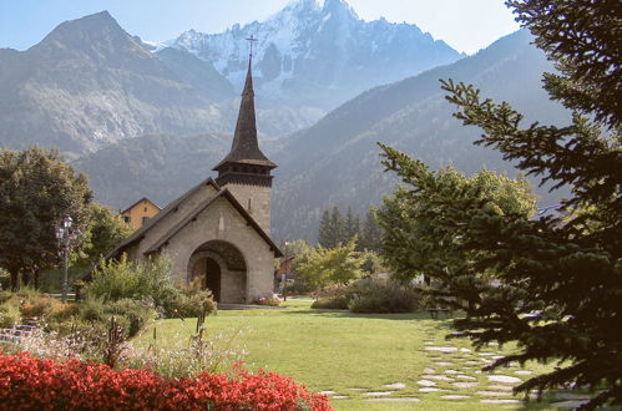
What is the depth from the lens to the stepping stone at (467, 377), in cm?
945.3
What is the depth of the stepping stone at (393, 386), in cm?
876.6
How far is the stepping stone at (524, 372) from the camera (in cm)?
976.6
